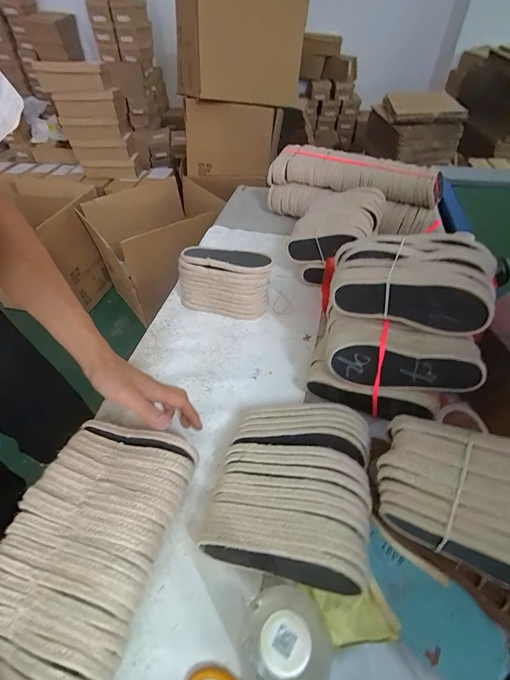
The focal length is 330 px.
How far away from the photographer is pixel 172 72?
2076mm

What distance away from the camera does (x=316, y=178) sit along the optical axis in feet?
2.707

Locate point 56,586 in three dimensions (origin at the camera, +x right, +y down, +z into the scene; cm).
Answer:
(-18.4, 22.8, 30.8)

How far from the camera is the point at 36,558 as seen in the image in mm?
331

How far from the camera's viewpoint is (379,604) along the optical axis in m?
0.328

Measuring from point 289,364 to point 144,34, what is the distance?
90.55 inches

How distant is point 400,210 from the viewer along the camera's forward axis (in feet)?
2.553

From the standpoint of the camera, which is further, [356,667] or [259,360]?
[259,360]

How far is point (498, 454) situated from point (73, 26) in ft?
9.494

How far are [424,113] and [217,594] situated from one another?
59.64 inches

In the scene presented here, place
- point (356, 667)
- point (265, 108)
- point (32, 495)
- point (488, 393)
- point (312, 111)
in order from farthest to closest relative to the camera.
1. point (312, 111)
2. point (265, 108)
3. point (488, 393)
4. point (32, 495)
5. point (356, 667)

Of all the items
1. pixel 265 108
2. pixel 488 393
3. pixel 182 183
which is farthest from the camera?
pixel 182 183

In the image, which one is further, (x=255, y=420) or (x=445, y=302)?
(x=255, y=420)

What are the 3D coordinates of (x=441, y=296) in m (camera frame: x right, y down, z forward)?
(0.206, -0.047, 0.366)

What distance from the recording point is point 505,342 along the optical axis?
0.464m

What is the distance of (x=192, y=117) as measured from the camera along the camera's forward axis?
148.5cm

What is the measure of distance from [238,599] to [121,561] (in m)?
0.130

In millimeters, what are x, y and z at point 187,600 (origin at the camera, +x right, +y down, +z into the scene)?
(-72, 276, 353)

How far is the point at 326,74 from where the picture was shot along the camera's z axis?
2.063m

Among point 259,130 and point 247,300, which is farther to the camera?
point 259,130

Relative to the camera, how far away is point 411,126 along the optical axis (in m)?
1.197

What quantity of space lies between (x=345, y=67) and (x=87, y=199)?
1.636 m

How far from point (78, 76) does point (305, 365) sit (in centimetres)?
159.7
